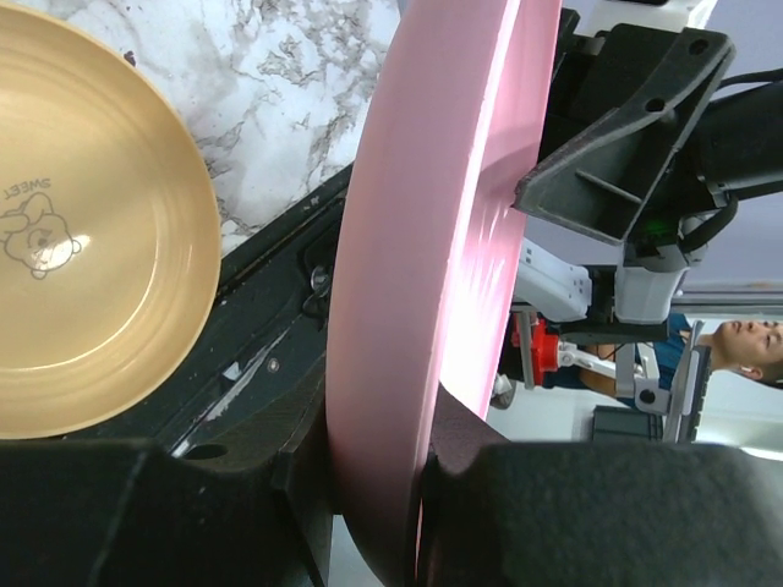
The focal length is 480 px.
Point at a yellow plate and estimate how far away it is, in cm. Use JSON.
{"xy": [110, 219], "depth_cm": 27.5}
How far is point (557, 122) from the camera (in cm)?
26.1
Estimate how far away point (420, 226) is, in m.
0.072
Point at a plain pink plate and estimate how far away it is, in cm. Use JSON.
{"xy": [431, 237], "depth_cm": 7.1}
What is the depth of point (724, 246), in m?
0.681
